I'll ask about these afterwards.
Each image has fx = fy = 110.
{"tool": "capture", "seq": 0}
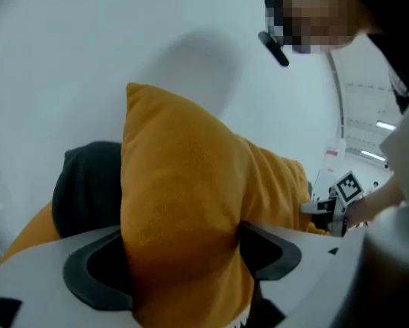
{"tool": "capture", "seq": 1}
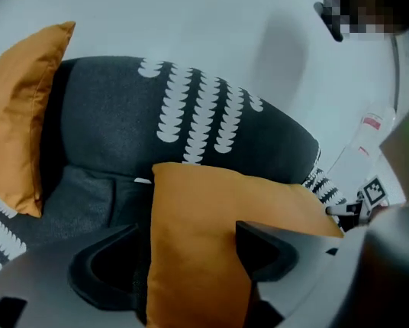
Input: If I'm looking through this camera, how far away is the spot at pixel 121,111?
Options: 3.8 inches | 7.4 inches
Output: 7.4 inches
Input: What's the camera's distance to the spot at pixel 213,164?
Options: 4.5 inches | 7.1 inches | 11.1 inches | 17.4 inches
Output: 11.1 inches
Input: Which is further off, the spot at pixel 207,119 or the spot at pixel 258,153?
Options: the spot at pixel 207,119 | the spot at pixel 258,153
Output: the spot at pixel 258,153
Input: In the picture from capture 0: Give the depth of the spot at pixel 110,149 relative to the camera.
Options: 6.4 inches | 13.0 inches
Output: 6.4 inches
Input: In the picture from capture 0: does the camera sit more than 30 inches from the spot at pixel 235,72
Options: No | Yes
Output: No
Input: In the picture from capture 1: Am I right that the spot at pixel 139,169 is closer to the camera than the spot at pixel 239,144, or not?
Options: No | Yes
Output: Yes
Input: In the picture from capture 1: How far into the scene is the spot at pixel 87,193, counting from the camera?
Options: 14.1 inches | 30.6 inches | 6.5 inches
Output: 6.5 inches
